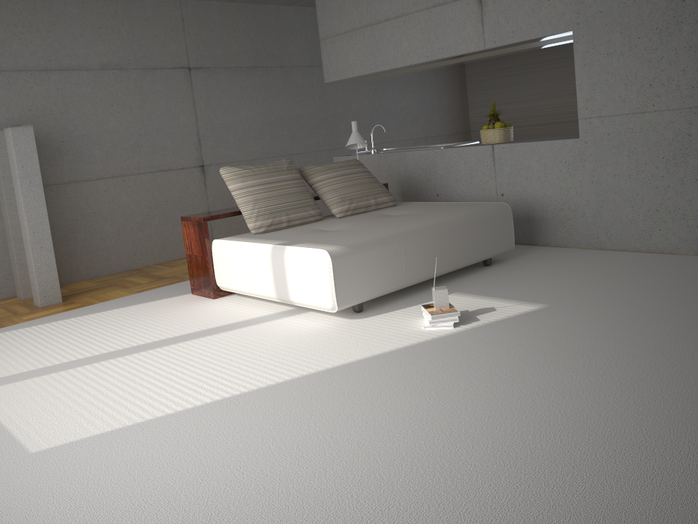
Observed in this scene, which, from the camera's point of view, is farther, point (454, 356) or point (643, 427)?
point (454, 356)

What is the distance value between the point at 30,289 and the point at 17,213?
776mm

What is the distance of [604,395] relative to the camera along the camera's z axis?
2.90 meters

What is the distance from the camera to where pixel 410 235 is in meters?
4.83

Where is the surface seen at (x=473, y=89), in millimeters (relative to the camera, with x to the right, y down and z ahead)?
(2230, -3090, 11288)

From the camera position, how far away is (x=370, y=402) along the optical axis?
3.11m

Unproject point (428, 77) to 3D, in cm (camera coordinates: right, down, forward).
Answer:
(135, -314, 1068)

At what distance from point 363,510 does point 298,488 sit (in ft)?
0.98

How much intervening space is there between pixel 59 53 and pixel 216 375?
15.9 ft

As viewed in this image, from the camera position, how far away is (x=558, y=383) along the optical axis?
3087mm

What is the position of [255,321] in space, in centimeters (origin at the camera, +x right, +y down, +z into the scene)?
(-68, 43, 473)

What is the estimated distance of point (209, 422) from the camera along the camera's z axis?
3090 millimetres

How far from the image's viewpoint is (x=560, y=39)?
6.07 meters

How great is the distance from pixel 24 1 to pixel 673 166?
647cm

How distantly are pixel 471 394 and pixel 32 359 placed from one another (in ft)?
10.0

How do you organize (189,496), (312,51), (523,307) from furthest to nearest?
(312,51), (523,307), (189,496)

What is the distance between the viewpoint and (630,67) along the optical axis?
523cm

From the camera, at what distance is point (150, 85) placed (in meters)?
7.48

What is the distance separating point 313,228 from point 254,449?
291cm

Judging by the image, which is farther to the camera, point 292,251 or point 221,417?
point 292,251

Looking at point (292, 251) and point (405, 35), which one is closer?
point (292, 251)

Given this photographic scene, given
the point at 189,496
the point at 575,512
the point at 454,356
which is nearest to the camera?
the point at 575,512

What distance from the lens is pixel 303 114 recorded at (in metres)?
8.99
